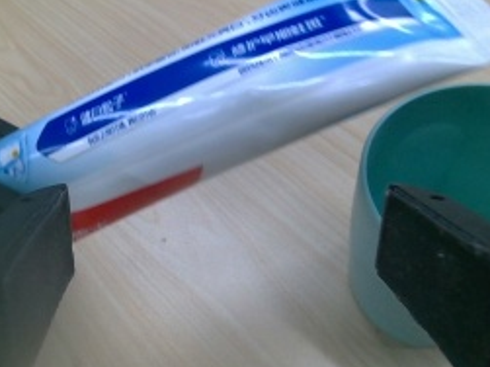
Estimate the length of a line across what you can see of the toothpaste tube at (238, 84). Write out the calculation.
True span: about 4.0 cm
Opposite edges: (217, 32), (266, 149)
Apparent span = sqrt((266 - 217)^2 + (149 - 32)^2) = 127 px
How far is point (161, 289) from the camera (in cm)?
24.8
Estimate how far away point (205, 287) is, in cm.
24.3
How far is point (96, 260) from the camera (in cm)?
26.6
